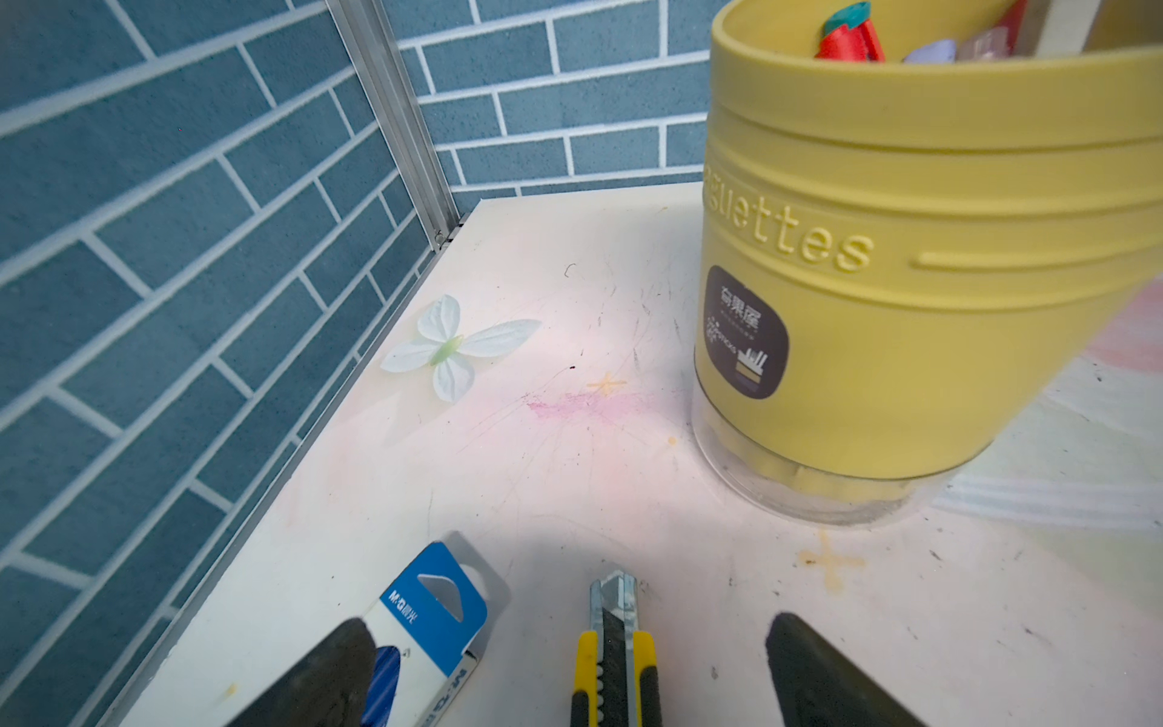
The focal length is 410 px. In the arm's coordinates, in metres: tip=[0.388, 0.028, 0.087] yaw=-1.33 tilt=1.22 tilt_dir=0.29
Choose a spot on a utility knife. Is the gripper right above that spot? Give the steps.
Utility knife: at (614, 655)
Spot straight below the gripper: (597, 678)
Offset right in the image: about 0.006 m
Offset up in the image: about 0.007 m
Image right, in the arm's axes = (cos(yaw), sin(yaw)) = (cos(-1.33), sin(-1.33)) = (0.238, -0.971)
Image up, in the arm's axes = (-sin(yaw), cos(yaw)) = (0.971, 0.238)
Move = offset right * image right + offset up * image up = 0.006 * (0.238, -0.971) + 0.007 * (0.971, 0.238) = (0.008, -0.004) m
Target = tip + move = (0.388, 0.028) + (0.008, -0.004) = (0.396, 0.024) m
Distance to move = sqrt(0.008^2 + (-0.004)^2) = 0.009 m
Lined up (within 0.02 m)? 0.009 < 0.02, so yes
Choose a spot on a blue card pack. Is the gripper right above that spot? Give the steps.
Blue card pack: at (435, 609)
Spot straight below the gripper: (597, 678)
Offset right in the image: about -0.063 m
Offset up in the image: about 0.023 m
Image right, in the arm's axes = (cos(yaw), sin(yaw)) = (cos(-1.33), sin(-1.33)) = (0.238, -0.971)
Image up, in the arm's axes = (-sin(yaw), cos(yaw)) = (0.971, 0.238)
Move = offset right * image right + offset up * image up = -0.063 * (0.238, -0.971) + 0.023 * (0.971, 0.238) = (0.007, 0.067) m
Target = tip + move = (0.388, 0.028) + (0.007, 0.067) = (0.395, 0.095) m
Distance to move = sqrt(0.007^2 + 0.067^2) = 0.067 m
Lined up (within 0.02 m)? 0.067 >= 0.02, so no
